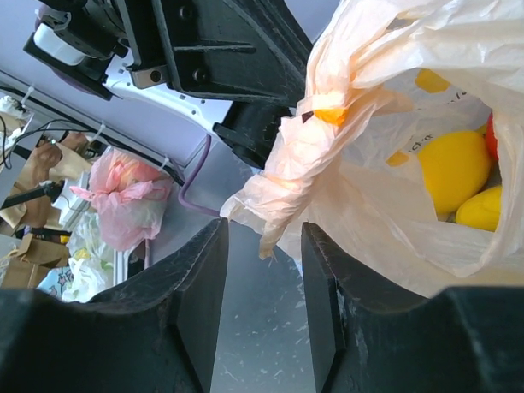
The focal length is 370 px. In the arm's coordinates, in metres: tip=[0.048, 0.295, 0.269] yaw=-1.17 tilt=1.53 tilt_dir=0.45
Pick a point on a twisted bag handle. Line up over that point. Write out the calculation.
Twisted bag handle: pixel (290, 169)
Where the gripper would land: (261, 230)
Error right in the picture ≈ 0.024 m
Error up in the picture ≈ 0.011 m
Picture right, in the arm's axes = (cos(yaw), sin(yaw)) = (cos(-1.17), sin(-1.17)) = (0.390, -0.921)
Picture up, in the arm's axes = (-sin(yaw), cos(yaw)) = (0.921, 0.390)
Move = error right * picture right + error up * picture up = 0.024 * (0.390, -0.921) + 0.011 * (0.921, 0.390) = (0.019, -0.018) m
Goal = tip + move = (0.048, 0.295) + (0.019, -0.018) = (0.067, 0.277) m
Distance to move = sqrt(0.019^2 + (-0.018)^2) = 0.026 m
Lined up before the move (within 0.02 m)? 0.026 >= 0.02, so no
